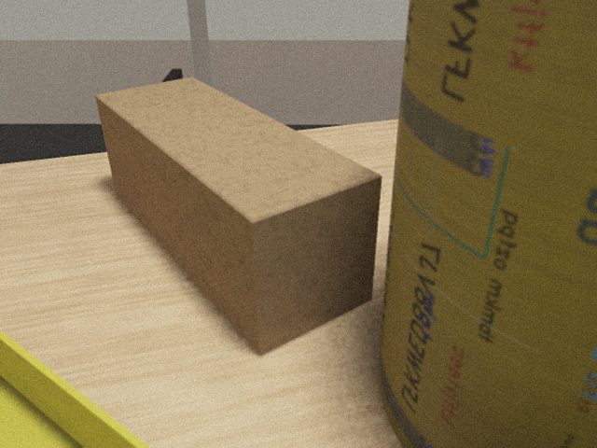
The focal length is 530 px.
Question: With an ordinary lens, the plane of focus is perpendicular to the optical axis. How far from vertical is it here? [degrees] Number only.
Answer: 32

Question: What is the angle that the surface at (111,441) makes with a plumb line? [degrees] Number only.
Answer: 0

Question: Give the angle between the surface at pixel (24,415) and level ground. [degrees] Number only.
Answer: 0

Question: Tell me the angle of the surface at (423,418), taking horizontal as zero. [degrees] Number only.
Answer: 89

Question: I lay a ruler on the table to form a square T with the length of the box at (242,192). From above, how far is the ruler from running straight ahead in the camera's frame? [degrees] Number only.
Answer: 54

